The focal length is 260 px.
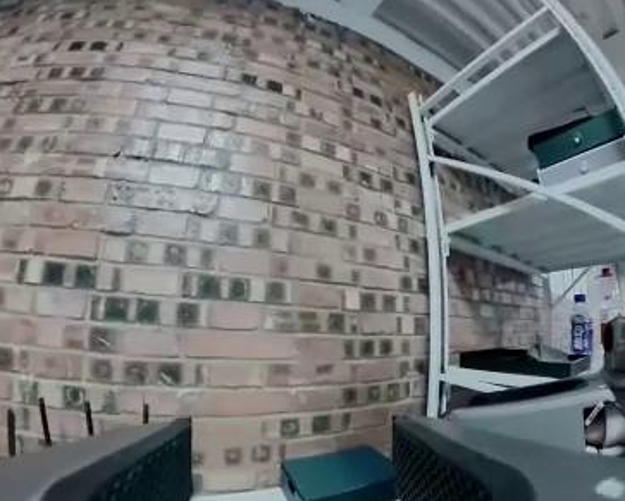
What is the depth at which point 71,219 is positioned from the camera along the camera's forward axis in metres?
0.417

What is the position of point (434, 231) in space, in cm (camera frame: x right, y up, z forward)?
(36.7, 6.4, 75.6)

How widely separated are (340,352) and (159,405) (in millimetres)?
415

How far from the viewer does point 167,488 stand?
0.164ft

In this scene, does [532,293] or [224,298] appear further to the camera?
[532,293]

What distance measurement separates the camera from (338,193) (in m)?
0.708

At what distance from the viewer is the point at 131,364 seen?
0.397 m

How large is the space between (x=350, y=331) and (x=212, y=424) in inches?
14.95

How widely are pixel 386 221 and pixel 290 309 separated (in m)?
0.395

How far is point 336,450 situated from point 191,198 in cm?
67.9

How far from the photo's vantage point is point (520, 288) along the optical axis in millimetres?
1055

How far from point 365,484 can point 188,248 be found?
0.596 m

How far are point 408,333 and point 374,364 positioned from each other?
14.7 centimetres

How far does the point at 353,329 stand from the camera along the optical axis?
0.616 m

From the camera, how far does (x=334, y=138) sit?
2.498 feet

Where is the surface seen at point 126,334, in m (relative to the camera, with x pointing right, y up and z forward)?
(-0.357, -0.151, 0.409)

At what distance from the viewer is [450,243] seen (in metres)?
0.791

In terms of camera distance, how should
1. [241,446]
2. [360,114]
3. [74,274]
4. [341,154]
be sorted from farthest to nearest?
1. [360,114]
2. [341,154]
3. [241,446]
4. [74,274]

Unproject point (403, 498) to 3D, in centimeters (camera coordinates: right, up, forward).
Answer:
(3.3, -8.3, 6.2)

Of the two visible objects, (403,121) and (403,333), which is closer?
(403,333)

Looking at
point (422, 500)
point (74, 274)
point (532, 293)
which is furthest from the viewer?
point (532, 293)

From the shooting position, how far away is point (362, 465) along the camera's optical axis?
44.1cm

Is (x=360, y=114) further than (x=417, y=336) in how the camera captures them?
Yes
